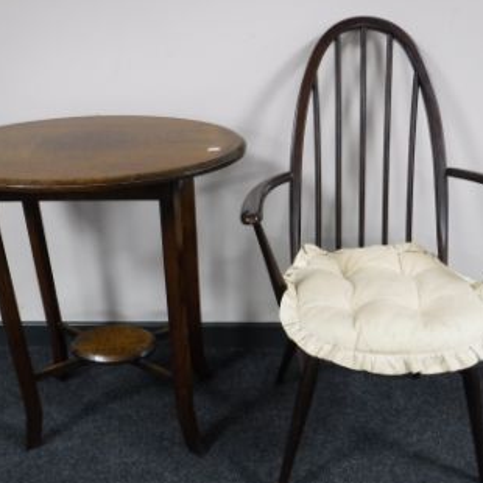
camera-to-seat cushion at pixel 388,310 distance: 1.70 m
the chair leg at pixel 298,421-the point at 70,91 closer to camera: the chair leg at pixel 298,421
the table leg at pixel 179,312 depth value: 1.82 m
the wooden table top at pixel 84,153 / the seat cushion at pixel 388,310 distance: 0.68 m
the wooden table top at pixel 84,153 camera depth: 1.73 m
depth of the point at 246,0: 2.00 m
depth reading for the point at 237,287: 2.35 m
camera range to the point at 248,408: 2.14 m
